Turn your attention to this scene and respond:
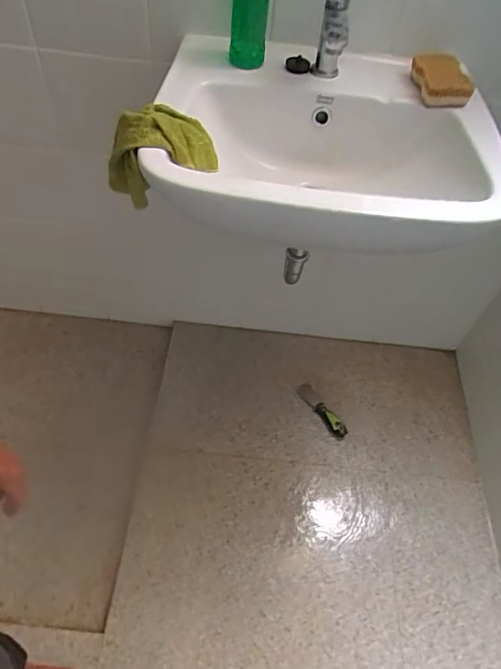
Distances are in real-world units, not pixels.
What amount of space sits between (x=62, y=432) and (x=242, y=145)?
0.857 meters

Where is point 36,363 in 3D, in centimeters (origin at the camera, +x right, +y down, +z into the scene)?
(-61.6, 8.3, 138.6)

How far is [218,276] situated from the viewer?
1.414 m

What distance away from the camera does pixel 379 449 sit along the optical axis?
1240mm

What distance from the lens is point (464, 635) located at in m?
1.004

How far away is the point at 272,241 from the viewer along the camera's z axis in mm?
671

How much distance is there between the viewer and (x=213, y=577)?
1039 millimetres

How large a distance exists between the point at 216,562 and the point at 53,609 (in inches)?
13.68

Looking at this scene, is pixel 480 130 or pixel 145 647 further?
pixel 145 647

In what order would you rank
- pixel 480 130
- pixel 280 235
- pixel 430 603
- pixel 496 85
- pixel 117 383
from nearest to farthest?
pixel 280 235 < pixel 480 130 < pixel 496 85 < pixel 430 603 < pixel 117 383

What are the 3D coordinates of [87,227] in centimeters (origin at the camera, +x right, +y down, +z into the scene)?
(-43.6, -28.8, 129.1)

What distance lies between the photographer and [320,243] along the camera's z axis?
664 mm

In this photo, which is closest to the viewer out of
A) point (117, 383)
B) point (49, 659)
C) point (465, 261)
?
point (49, 659)

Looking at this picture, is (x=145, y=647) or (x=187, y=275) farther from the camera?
(x=187, y=275)

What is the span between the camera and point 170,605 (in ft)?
3.289

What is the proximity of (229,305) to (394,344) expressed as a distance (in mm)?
506

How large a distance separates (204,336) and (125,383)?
10.43 inches

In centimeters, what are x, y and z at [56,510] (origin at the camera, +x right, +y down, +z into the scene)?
(-45.3, 41.0, 112.5)

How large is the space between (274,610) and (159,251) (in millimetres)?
944

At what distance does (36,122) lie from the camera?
100.0 cm

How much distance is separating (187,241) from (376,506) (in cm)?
84.7

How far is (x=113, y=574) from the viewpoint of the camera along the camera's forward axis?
3.409 feet

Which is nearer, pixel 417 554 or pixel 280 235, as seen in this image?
pixel 280 235
